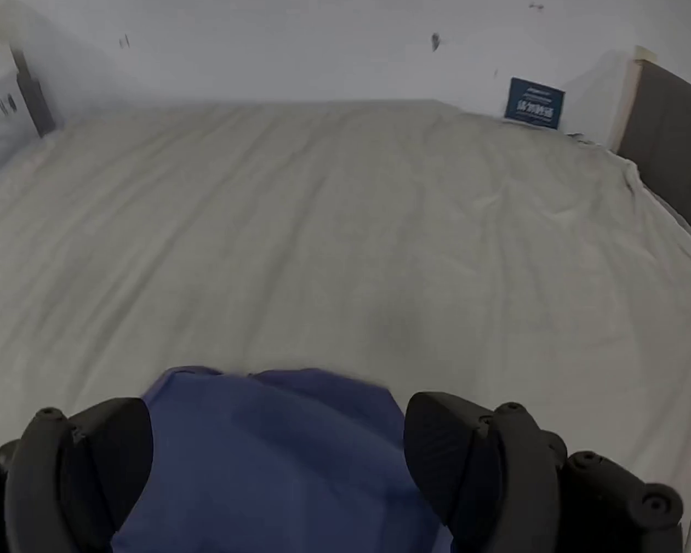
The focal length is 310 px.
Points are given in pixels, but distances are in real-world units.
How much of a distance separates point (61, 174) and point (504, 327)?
3.015 feet

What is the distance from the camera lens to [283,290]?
31.6cm

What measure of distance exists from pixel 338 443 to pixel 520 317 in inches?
8.66

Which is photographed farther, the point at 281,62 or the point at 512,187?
the point at 281,62

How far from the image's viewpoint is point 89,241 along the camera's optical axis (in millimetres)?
351

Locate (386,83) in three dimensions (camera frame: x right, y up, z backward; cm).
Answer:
(13.1, 51.3, -73.8)

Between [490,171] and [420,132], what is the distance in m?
0.183

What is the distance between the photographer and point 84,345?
0.248 meters

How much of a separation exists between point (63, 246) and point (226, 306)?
32.0cm

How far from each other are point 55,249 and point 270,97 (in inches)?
28.36

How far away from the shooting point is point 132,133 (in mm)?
645

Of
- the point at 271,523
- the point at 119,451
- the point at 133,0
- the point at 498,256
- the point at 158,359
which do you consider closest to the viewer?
the point at 119,451

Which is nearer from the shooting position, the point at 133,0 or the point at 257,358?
the point at 257,358

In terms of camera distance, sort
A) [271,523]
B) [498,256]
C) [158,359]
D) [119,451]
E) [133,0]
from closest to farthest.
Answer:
[119,451] → [271,523] → [158,359] → [498,256] → [133,0]

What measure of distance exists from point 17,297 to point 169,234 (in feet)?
0.865

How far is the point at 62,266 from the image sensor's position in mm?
315

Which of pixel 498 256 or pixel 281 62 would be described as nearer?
pixel 498 256

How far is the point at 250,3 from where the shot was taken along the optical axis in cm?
58.8

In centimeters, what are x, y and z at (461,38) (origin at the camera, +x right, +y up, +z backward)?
(32.8, 58.6, -61.2)

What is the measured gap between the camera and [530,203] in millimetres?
430

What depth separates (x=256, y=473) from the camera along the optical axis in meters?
0.196

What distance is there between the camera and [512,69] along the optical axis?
642 mm

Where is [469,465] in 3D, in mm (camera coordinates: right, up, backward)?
(36, -52, -73)
